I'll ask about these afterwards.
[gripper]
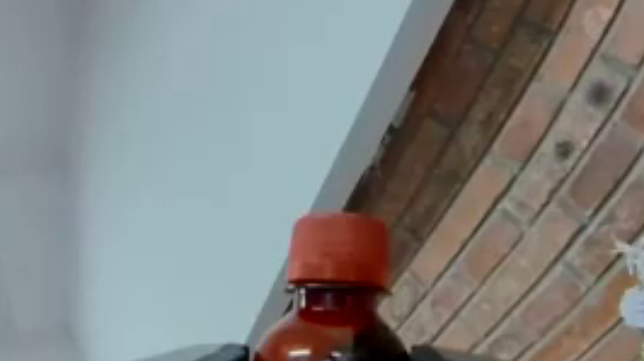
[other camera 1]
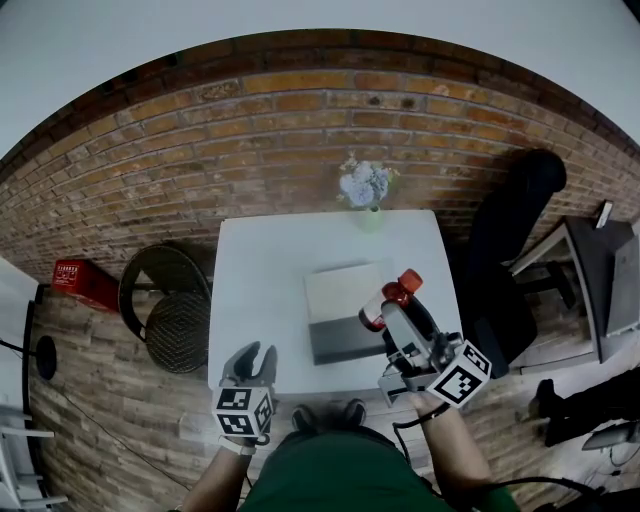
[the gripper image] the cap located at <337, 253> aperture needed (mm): 26
